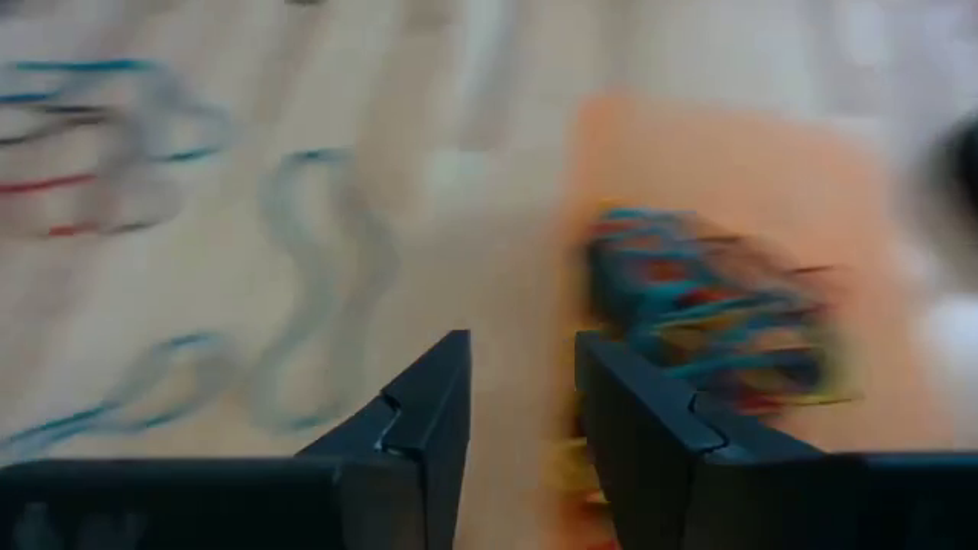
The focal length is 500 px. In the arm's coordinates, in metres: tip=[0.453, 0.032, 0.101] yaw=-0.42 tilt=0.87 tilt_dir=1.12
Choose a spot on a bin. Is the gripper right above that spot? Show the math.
Bin: at (856, 243)
Spot straight below the gripper: (502, 446)
Error right in the picture ≈ 0.193 m
Error up in the picture ≈ 0.106 m
Picture right, in the arm's axes = (cos(yaw), sin(yaw)) = (cos(-0.42), sin(-0.42)) = (0.913, -0.408)
Picture up, in the arm's axes = (-sin(yaw), cos(yaw)) = (0.408, 0.913)
Move = error right * picture right + error up * picture up = 0.193 * (0.913, -0.408) + 0.106 * (0.408, 0.913) = (0.219, 0.018) m
New position = tip + move = (0.453, 0.032) + (0.219, 0.018) = (0.672, 0.050) m
Distance to move = sqrt(0.219^2 + 0.018^2) = 0.220 m
Lined up (within 0.02 m)? 0.220 >= 0.02, so no
